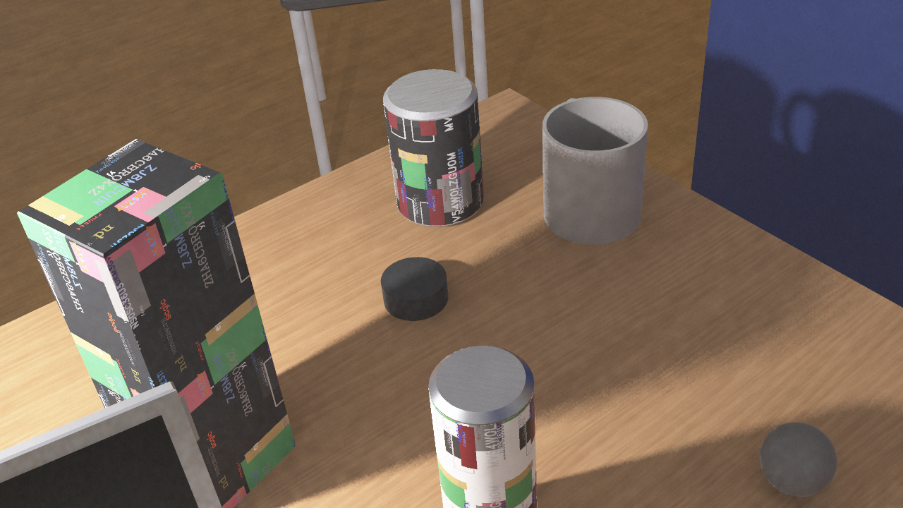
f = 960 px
- Tell me the distance from the camera to the can at (434, 147). Give it in metres.
- It's about 0.741m away.
- please estimate depth for the cap at (415, 288)
Give it in metres.
- It's about 0.707m away.
- Point (94, 404) vs the box at (166, 302): is the first one nearer the camera?
- No.
